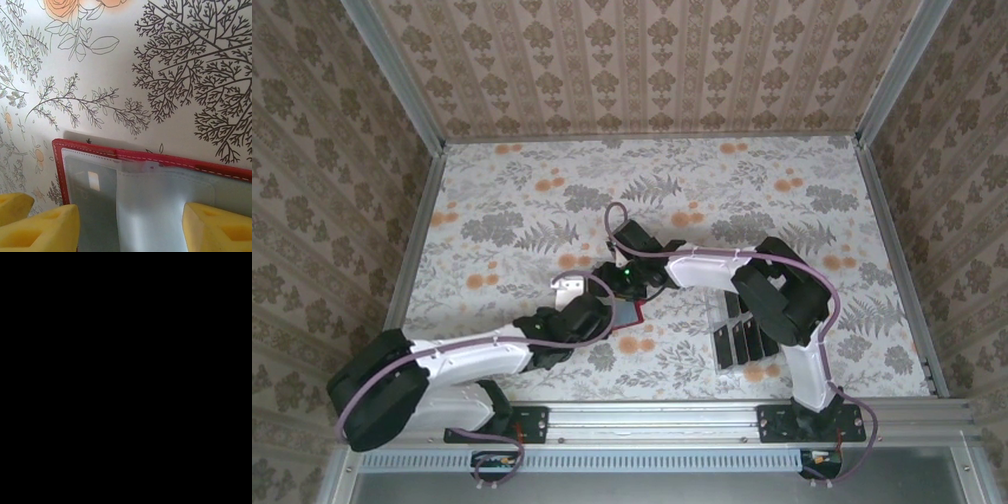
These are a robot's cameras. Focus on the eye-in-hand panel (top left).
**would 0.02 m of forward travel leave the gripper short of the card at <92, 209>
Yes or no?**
Yes.

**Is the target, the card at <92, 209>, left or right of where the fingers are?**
left

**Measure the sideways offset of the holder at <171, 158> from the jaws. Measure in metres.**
right: 0.018

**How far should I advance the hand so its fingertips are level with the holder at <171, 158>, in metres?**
0.013

